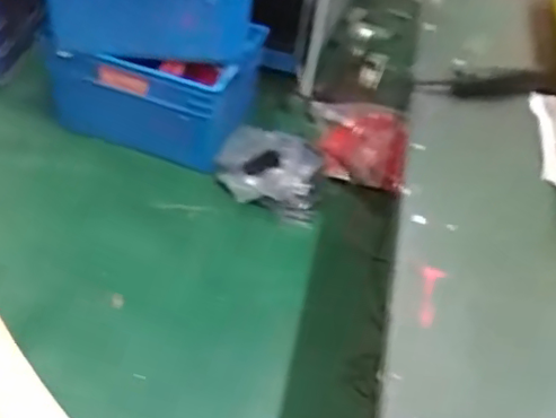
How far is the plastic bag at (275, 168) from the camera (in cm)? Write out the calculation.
Edge pixels: (216, 155), (318, 189)
Real size: about 30.3 cm
Apparent size = sqrt((318 - 216)^2 + (189 - 155)^2) = 108 px
Focal length: about 670 px
Depth = focal length * real size / apparent size = 670 * 30.3 / 108 = 188.0 cm
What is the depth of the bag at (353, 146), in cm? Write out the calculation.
Edge pixels: (317, 146), (407, 146)
Real size: about 25.3 cm
Apparent size = 407 - 317 = 90 px
Depth = focal length * real size / apparent size = 670 * 25.3 / 90 = 188.3 cm
